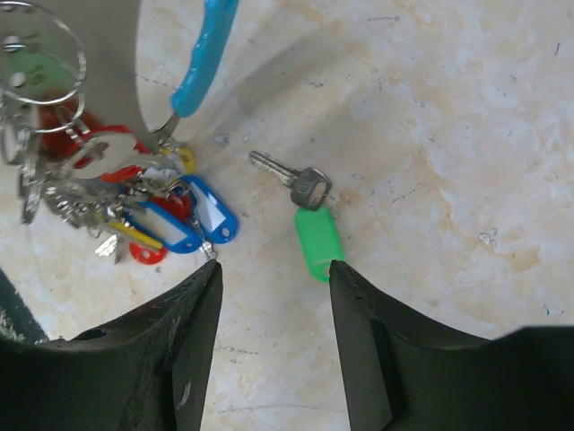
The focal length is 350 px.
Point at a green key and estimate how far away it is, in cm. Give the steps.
Position in the image: (316, 228)
Edge pixels: (301, 248), (338, 237)
Size in pixels = sqrt((338 - 301)^2 + (248 - 237)^2) = 39 px
True size: about 2.2 cm
Distance = focal length * true size / size in pixels = 350 * 2.2 / 39 = 19.7 cm
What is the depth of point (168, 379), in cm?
7.4
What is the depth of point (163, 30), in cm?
21.3
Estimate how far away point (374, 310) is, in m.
0.090
